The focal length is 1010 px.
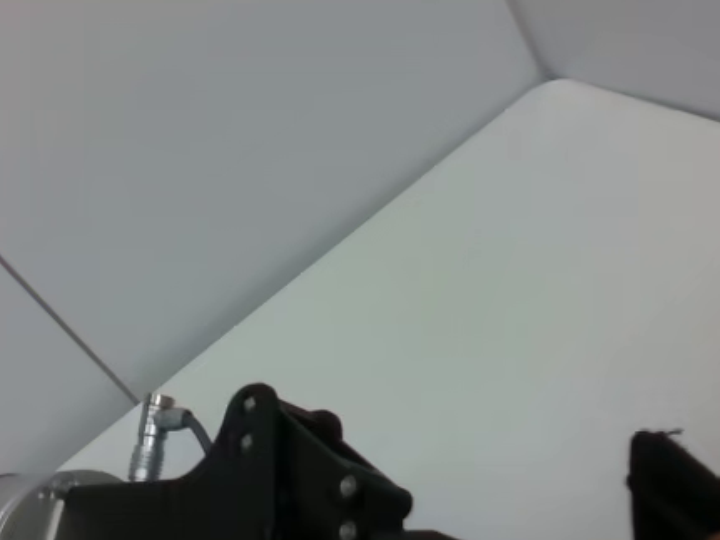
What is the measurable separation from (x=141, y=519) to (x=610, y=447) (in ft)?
1.043

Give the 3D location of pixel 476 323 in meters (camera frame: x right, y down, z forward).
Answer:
(0.072, 0.033, 0.622)

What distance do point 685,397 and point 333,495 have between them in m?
0.348

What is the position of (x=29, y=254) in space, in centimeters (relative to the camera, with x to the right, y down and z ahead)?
(-22.2, -1.0, 67.5)

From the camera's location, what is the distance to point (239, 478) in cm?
21.5

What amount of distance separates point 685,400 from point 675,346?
37mm

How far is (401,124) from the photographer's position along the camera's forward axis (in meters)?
0.772

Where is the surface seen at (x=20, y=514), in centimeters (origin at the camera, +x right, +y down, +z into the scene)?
(-9.2, 6.6, 27.1)

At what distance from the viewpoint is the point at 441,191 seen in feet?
2.474

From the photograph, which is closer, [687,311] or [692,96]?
[687,311]

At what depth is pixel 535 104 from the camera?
0.782 m

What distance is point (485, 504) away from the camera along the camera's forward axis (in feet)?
1.692

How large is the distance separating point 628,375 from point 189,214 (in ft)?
1.100

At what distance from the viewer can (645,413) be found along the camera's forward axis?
50.8 cm

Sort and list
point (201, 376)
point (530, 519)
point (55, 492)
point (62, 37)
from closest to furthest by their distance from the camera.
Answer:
point (55, 492) < point (530, 519) < point (62, 37) < point (201, 376)

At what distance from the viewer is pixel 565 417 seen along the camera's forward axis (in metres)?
0.532

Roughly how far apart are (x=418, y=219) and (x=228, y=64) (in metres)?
0.175

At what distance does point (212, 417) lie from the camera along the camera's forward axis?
0.684 meters

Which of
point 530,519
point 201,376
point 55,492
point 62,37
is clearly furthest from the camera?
point 201,376

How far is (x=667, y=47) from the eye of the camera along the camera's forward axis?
25.47 inches

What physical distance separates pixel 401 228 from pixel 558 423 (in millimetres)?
252

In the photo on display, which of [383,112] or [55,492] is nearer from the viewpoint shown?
[55,492]

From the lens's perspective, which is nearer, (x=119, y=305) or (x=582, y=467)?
(x=582, y=467)
